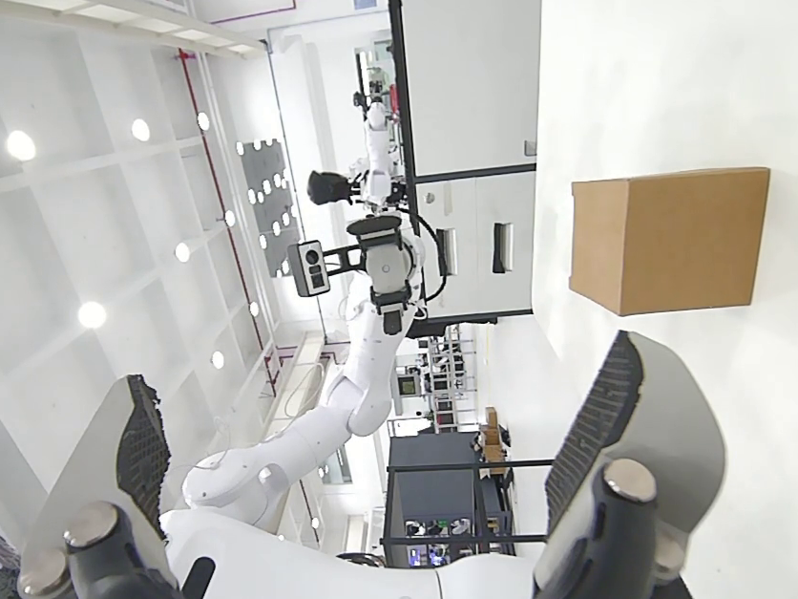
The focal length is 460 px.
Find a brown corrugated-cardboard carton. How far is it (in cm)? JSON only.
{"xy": [661, 242], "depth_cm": 26.4}
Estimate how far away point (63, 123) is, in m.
4.24
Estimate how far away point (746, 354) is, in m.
0.28
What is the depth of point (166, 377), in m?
5.41
